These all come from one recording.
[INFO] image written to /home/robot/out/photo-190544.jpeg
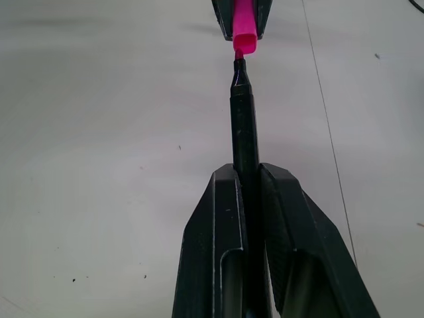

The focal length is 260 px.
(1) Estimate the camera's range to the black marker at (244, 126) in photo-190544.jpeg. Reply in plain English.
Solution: Roughly 0.098 metres from the viewpoint.
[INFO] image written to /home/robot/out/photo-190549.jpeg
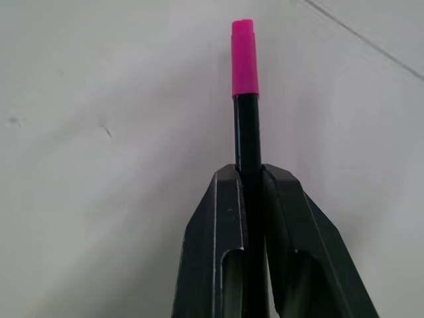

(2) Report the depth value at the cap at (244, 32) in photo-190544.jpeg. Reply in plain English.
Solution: It's 0.104 metres away.
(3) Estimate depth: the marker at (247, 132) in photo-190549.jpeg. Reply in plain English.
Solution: The depth is 0.091 metres.
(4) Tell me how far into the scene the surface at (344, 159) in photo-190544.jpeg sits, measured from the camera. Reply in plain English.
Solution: Looks like 0.250 metres.
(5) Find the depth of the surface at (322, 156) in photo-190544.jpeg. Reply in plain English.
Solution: Around 0.247 metres.
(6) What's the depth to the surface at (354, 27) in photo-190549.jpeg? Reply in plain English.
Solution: The camera is 0.145 metres from the surface at (354, 27) in photo-190549.jpeg.
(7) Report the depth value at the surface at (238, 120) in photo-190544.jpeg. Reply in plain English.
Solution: I'd estimate 0.099 metres.
